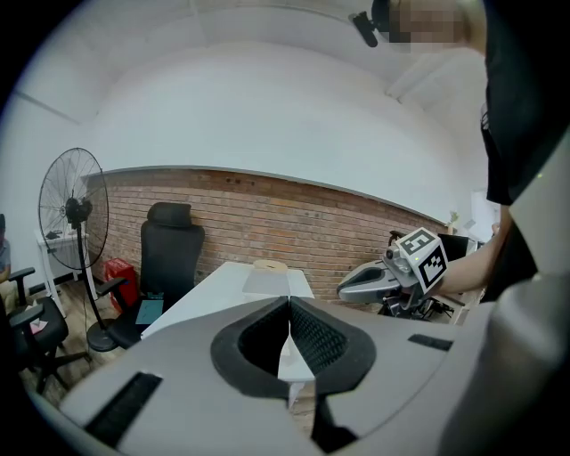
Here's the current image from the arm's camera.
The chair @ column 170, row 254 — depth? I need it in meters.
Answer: 0.769 meters
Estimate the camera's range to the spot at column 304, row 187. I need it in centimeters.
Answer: 102.0 centimeters
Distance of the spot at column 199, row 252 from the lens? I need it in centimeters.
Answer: 84.9 centimeters
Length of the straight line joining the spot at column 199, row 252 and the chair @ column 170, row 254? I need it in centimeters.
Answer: 21.4 centimeters
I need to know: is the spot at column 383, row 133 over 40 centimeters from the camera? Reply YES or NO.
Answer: YES
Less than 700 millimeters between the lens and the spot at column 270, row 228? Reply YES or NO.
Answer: NO
